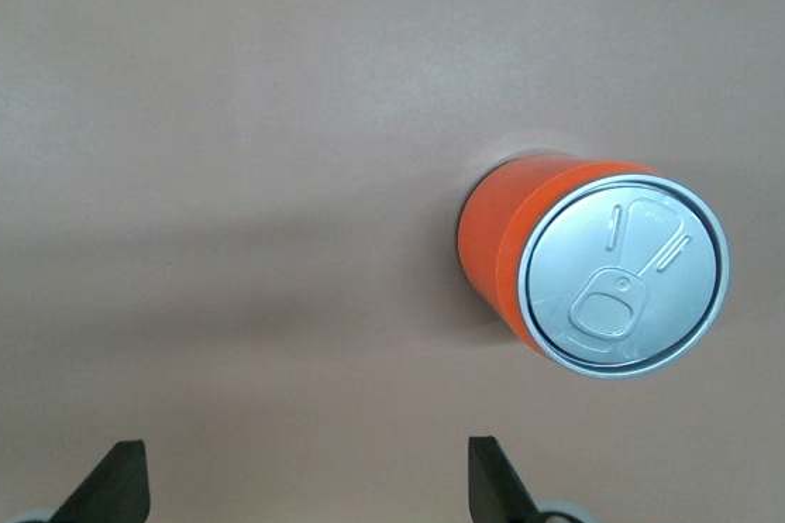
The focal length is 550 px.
forward gap from the fingertips along the gripper's axis to the can at (x=599, y=258): 0.260 m
pre-approach gripper alignment for the can at (x=599, y=258): Right 0.211 m; up 0.021 m
